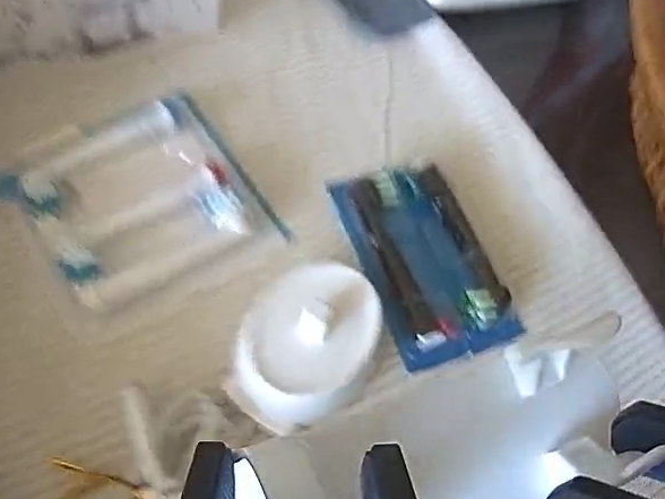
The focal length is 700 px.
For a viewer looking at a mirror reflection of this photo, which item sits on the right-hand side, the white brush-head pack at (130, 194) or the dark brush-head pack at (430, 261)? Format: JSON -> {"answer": "the white brush-head pack"}
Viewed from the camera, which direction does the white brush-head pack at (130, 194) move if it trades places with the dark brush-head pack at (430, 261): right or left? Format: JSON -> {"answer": "right"}
